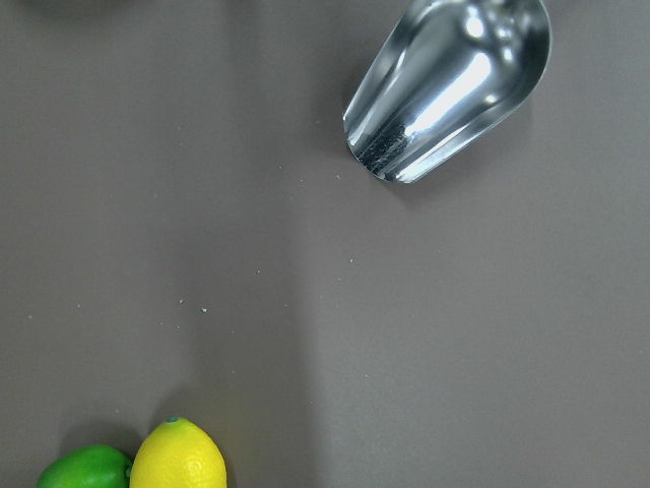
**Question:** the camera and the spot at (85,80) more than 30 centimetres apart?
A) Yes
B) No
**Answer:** A

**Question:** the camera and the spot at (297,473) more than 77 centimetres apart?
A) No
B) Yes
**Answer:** A

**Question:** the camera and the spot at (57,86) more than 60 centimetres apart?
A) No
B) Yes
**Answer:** A

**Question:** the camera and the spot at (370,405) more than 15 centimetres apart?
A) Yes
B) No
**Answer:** A

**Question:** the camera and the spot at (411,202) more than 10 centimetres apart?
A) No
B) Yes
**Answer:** B

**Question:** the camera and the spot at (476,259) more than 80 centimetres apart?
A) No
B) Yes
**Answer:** A

